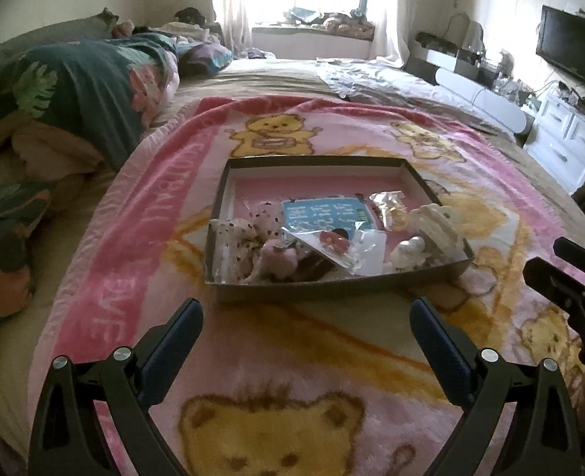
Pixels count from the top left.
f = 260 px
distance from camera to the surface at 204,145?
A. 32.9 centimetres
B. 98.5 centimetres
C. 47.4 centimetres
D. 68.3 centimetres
C. 47.4 centimetres
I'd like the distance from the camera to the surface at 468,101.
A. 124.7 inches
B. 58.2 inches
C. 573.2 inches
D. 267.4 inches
B. 58.2 inches
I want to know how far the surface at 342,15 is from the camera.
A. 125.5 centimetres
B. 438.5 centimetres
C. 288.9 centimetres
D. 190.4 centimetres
D. 190.4 centimetres
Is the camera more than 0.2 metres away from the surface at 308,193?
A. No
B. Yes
B. Yes
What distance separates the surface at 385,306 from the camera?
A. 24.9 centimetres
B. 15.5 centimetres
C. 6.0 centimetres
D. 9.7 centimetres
A. 24.9 centimetres
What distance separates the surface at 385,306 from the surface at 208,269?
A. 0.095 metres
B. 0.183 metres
B. 0.183 metres
